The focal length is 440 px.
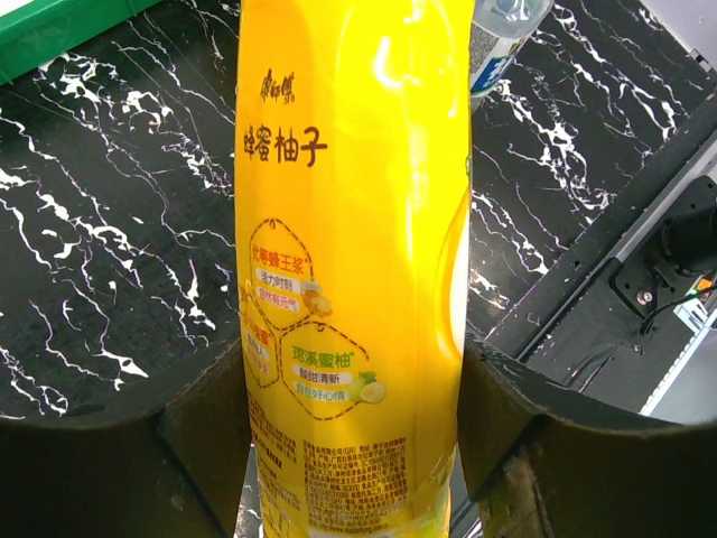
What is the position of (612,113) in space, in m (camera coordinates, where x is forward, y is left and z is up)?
(0.512, -0.298, 0.189)

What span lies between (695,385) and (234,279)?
0.480 m

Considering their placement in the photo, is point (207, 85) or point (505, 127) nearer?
point (207, 85)

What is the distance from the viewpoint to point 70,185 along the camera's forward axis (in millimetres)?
373

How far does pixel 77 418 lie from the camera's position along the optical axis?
67 mm

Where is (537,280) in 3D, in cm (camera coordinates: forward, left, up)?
(44.5, -18.1, -0.8)

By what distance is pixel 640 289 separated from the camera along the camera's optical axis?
1.505 feet

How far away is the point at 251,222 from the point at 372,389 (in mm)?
44

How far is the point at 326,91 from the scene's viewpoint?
0.078m

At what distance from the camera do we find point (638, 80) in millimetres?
531

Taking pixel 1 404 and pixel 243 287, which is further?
pixel 1 404

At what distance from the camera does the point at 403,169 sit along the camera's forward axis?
83 millimetres

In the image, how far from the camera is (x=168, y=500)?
7.4cm

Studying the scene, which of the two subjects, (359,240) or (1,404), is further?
(1,404)

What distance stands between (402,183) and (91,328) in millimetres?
358

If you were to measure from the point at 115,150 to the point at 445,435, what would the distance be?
1.301ft

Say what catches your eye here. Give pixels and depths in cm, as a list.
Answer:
- juice bottle (347,202): 8.2 cm

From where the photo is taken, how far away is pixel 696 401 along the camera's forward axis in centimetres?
44.9
